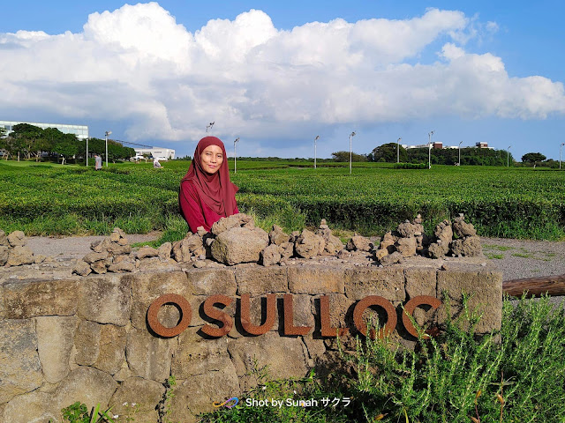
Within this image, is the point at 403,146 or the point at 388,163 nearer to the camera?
the point at 388,163

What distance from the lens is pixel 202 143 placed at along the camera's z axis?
5188mm

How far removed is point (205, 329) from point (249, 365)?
44 cm

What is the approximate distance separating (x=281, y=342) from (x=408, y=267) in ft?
3.68

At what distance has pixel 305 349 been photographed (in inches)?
149

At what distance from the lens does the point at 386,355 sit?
3391 millimetres

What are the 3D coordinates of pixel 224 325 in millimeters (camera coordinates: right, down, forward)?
(-431, 852, 3699)

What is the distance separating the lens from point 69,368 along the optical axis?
3662 mm

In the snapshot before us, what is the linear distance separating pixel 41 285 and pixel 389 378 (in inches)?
100

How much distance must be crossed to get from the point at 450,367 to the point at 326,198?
31.0 feet

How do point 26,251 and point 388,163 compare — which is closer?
point 26,251

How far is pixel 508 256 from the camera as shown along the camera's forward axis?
912 centimetres

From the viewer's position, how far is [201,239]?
430cm

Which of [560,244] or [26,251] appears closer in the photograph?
[26,251]

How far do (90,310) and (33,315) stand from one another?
397 millimetres

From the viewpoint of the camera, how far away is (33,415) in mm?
3641

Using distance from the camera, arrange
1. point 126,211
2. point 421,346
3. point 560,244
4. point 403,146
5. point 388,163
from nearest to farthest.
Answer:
point 421,346 < point 560,244 < point 126,211 < point 388,163 < point 403,146

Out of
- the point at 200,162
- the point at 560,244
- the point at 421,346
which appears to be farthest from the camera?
the point at 560,244

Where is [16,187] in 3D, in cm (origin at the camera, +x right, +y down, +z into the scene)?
(-993, -91, 1852)

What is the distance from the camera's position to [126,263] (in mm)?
3828

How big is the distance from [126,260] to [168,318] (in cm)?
58

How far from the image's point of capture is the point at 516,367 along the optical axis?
347 centimetres

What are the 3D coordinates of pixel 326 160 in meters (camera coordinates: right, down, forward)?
(6.51, -7.57, 73.94)
